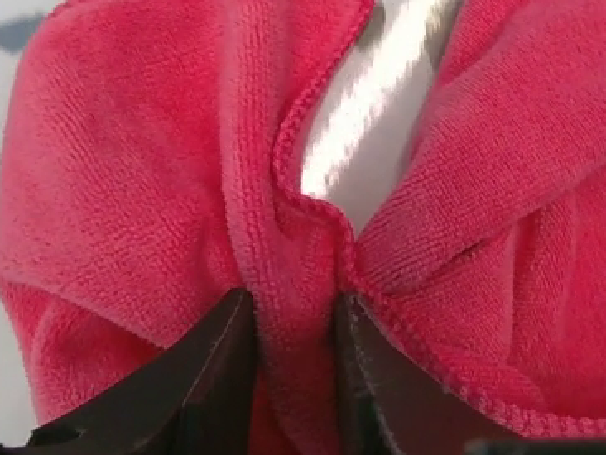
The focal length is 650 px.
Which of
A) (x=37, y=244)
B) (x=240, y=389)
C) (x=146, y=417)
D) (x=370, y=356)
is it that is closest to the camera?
(x=146, y=417)

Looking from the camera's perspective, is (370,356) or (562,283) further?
(562,283)

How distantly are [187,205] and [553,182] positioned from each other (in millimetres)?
86

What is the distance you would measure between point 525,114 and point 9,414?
150 mm

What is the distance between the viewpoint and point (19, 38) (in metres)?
0.171

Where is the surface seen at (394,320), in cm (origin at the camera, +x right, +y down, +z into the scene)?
(2.2, 2.1, 15.1)

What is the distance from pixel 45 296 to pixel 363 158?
0.282ft

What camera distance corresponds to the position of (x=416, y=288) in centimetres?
15.4

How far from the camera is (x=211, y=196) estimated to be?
0.157 meters

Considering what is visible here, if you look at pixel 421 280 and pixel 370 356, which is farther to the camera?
pixel 421 280

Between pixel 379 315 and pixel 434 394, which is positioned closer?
pixel 434 394

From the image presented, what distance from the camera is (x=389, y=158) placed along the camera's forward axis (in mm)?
169

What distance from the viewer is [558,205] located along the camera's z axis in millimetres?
158

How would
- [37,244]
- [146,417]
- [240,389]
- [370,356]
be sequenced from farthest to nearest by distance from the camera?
1. [37,244]
2. [240,389]
3. [370,356]
4. [146,417]

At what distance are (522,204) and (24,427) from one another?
0.137 metres

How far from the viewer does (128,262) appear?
0.149m

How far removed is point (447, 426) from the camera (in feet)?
0.248

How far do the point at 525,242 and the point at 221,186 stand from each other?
0.252ft

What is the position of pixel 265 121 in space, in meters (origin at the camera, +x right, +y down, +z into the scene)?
(-0.009, -0.025, 0.153)

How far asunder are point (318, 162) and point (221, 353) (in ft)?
0.247

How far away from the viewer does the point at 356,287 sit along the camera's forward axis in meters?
0.151

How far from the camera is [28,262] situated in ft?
0.495

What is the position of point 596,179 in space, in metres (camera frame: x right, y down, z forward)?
(0.075, -0.012, 0.161)
